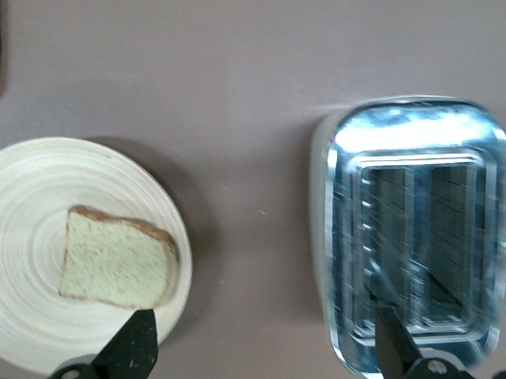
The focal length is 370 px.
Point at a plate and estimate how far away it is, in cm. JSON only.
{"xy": [19, 265], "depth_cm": 47.9}
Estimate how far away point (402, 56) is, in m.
0.47
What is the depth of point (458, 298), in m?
0.34
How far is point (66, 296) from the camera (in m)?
0.48
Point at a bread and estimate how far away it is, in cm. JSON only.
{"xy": [116, 269], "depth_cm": 45.7}
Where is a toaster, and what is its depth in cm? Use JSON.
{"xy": [413, 225], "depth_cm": 31.0}
